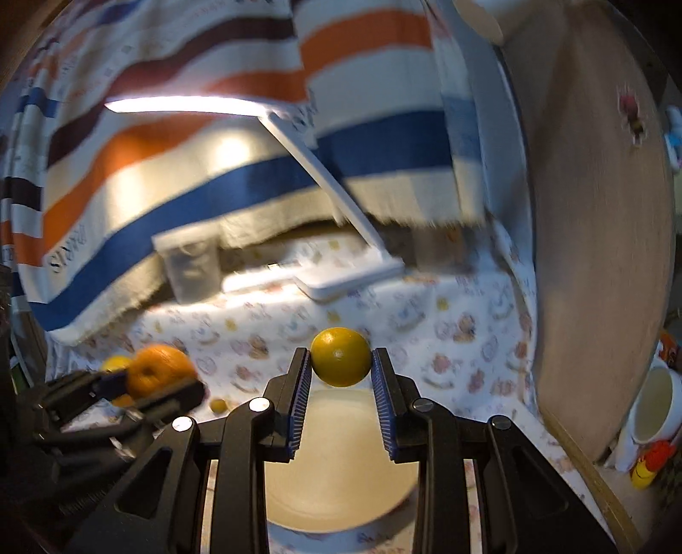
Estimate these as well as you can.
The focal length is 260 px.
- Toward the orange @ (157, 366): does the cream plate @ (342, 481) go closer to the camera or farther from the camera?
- closer
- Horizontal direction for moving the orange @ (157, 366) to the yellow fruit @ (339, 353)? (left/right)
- right
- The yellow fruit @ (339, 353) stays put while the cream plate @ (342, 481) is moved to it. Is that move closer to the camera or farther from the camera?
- closer
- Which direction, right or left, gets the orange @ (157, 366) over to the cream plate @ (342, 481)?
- right
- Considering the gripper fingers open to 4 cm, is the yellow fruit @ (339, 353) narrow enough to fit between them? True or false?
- true
